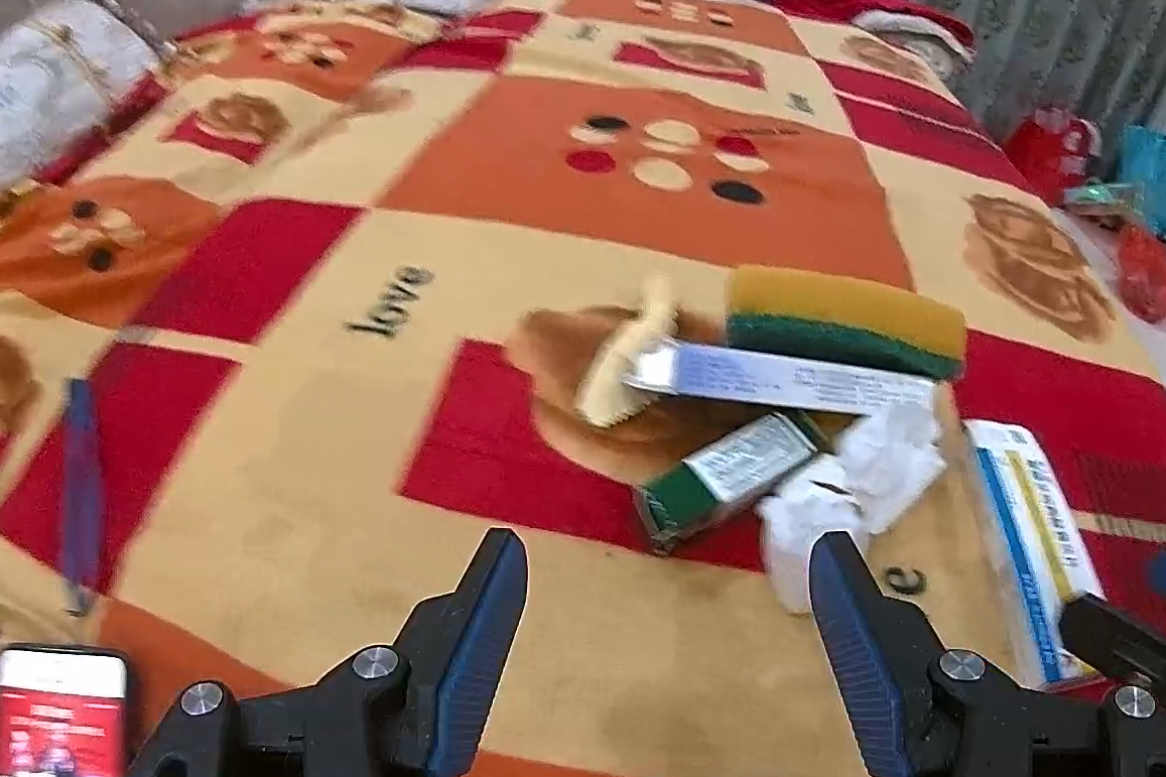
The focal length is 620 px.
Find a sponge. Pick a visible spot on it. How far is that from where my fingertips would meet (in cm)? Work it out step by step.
Where the fingertips would meet: at (665, 559), depth ≈ 13.1 cm
Sponge: at (789, 313), depth ≈ 22.6 cm
Ahead = object depth - fingertip depth = 22.6 - 13.1 = 9.5 cm
Right of the fingertips ≈ 4.5 cm
Down from the fingertips ≈ -6.6 cm
Straight-line distance = √(ahead² + right² + down²) = √(9.5² + 4.5² + (-6.6)²) = 12.4 cm
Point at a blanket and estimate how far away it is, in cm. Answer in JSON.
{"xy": [342, 272], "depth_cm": 28.8}
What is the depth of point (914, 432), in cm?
22.0
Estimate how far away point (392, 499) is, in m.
0.211
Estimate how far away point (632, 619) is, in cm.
19.7
